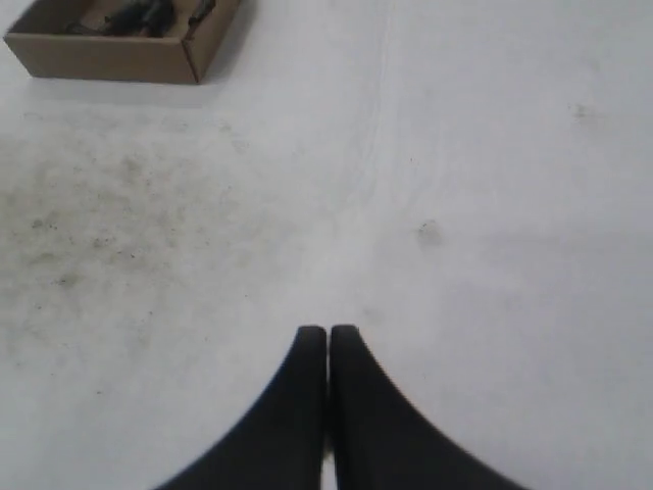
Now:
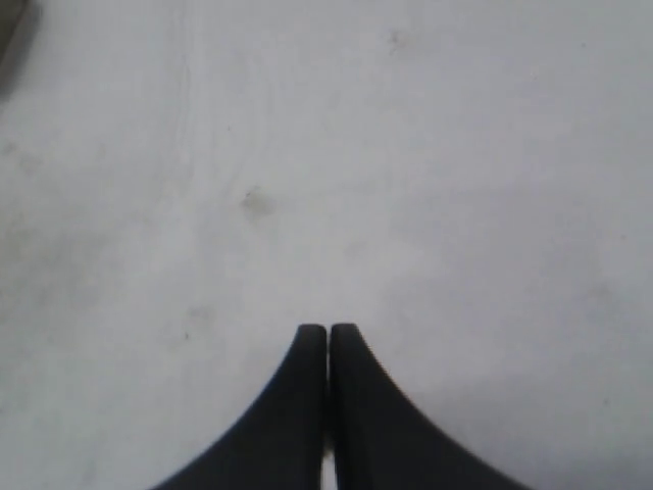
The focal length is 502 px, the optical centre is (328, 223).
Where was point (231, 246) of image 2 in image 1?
[399, 264]
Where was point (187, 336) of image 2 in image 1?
hidden
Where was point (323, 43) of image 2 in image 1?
[508, 95]
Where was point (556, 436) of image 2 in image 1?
out of view
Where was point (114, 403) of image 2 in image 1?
hidden
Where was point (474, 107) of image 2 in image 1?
out of view
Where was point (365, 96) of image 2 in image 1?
[541, 157]
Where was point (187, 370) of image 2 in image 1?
hidden
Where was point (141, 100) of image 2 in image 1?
[336, 111]
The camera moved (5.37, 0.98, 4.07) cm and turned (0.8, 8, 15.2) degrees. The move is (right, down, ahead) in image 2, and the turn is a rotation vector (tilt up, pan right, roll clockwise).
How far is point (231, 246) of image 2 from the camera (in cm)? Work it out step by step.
Match in image 1: (399, 264)
Lens distortion: small
Corrected for the turn = (399, 264) rotated by (-0.8, -8, -15.2) degrees = (338, 260)
Shift in x = 338 - 231 = 107 px
Pixels from centre = 338 - 328 = 10 px
Depth = (focal length × move right - pixels from centre × move ahead) / shift = (502 × 5.37 - 10 × 4.07) / 107 = (2695.74 - 40.7) / 107 = 2655.04 / 107 = 24.8 cm
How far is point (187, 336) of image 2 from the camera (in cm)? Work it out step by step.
Match in image 1: hidden, so can't triangulate
Depth by eye ≈ 22.0 cm
